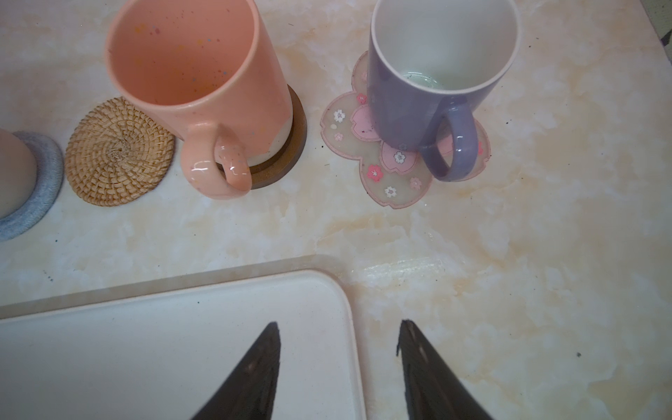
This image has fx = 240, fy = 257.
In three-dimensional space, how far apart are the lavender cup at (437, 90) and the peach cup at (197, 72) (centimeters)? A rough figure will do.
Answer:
18 centimeters
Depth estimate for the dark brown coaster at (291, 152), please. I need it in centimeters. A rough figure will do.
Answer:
21 centimeters
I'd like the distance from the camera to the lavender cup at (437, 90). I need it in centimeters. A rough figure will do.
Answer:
13 centimeters
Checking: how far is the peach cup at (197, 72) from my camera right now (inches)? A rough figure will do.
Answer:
8 inches
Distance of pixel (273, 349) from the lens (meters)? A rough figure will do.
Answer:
0.09 meters
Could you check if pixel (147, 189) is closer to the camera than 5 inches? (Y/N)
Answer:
N
